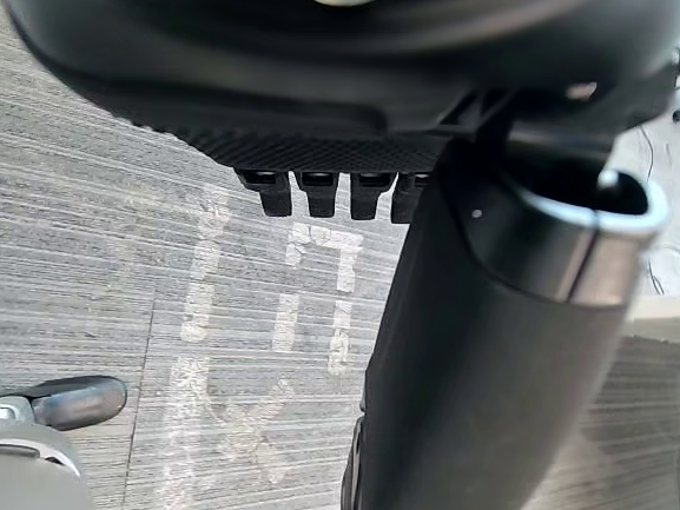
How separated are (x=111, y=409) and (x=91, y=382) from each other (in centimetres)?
4.8

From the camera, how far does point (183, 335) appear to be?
0.56 meters

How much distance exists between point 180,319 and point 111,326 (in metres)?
0.09

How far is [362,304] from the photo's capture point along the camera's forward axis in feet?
2.41

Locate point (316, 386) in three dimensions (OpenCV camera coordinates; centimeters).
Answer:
(-4.3, 25.1, 65.7)

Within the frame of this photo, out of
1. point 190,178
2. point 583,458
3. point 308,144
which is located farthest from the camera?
point 583,458

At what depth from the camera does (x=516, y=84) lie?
42mm

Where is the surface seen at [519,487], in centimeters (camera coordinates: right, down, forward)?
(2.9, 3.7, 5.3)

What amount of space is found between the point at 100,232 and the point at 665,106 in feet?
2.06

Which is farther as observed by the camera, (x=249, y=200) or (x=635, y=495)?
(x=635, y=495)

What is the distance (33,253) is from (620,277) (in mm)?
637

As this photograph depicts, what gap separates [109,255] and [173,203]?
0.12 meters

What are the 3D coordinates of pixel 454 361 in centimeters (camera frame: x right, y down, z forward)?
(1.7, 1.5, 4.9)

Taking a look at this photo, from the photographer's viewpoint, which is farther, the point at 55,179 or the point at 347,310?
the point at 347,310

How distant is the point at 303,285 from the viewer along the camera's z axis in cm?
67.9

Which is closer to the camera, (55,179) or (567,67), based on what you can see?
(567,67)

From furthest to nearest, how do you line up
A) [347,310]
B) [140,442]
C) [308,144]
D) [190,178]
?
[347,310] → [190,178] → [140,442] → [308,144]

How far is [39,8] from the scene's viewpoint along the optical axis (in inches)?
1.54

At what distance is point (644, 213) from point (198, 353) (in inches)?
24.22

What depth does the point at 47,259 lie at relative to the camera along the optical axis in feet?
1.64

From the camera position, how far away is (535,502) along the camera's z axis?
86.3 cm

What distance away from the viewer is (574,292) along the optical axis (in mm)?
41

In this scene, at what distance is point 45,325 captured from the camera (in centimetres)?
48.4
